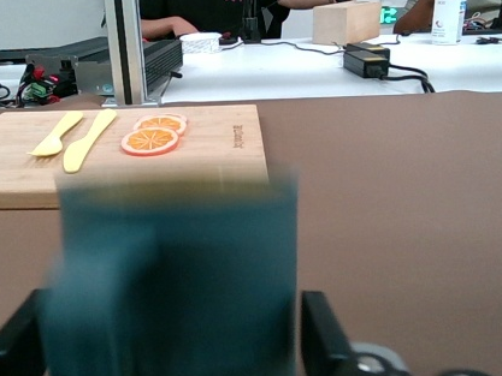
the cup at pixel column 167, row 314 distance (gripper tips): 2.0 inches
